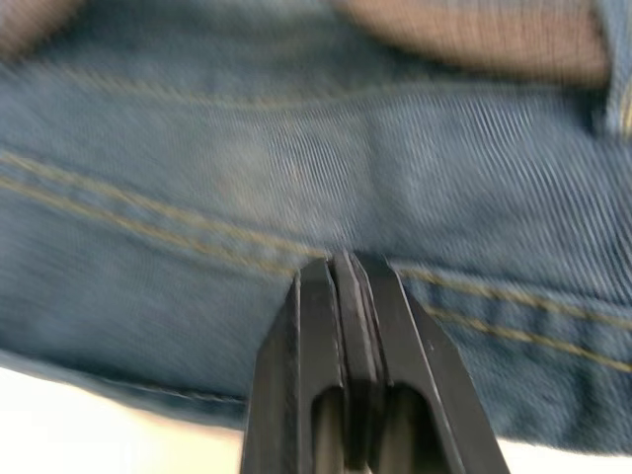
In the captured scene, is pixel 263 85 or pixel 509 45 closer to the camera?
pixel 509 45

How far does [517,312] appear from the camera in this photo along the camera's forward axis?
8.2cm

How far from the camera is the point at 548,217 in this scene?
8.3cm

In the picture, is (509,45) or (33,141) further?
(33,141)

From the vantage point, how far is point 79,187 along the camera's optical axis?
0.110 meters

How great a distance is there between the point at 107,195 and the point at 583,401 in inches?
4.98

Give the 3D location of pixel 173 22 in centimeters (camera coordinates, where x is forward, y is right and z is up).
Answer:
(12.0, -4.4, 6.6)

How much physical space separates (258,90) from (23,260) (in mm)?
83

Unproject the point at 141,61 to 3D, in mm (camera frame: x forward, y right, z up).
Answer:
(119, -54, 53)

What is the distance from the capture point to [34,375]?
10.5 centimetres

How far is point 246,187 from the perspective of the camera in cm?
10.3

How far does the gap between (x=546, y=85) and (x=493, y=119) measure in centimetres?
1.4

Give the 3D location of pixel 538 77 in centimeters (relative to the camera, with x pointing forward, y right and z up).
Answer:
(8.6, 5.1, 3.5)

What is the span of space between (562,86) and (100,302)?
0.129 meters

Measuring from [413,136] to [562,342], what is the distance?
0.056 metres

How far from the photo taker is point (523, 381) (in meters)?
0.081

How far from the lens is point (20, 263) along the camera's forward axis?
0.109 meters

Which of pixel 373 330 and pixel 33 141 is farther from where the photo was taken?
pixel 33 141

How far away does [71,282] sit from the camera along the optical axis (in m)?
0.107

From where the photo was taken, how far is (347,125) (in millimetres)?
101
